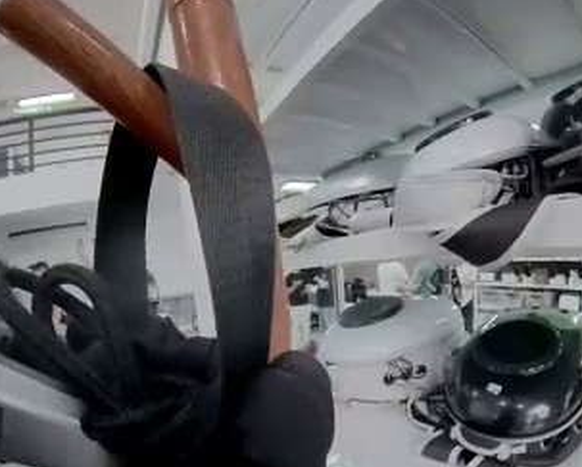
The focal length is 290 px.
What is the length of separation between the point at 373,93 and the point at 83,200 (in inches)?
155.83

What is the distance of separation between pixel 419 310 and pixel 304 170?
36.46 inches

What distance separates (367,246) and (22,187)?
4.496m

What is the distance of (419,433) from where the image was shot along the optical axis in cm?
56.4

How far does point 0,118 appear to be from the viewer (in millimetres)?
2941

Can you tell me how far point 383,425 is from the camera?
24.13 inches

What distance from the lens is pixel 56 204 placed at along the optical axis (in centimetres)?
324.4

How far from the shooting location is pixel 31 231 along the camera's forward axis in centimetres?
322.4

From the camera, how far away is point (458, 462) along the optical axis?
42.7 centimetres

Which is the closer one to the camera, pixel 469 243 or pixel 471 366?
pixel 469 243

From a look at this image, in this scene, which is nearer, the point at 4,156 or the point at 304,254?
the point at 304,254

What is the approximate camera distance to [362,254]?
0.597m

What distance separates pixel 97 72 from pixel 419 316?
0.870 meters

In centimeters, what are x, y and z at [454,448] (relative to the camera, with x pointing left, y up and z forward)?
(-34.2, -37.0, 44.7)

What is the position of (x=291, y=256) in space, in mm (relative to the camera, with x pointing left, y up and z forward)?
(-1, -57, 750)

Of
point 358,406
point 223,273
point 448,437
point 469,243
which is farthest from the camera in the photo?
point 358,406

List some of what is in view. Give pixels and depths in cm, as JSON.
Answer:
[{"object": "strap", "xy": [216, 195], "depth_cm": 8.1}]

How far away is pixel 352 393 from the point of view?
0.723 m
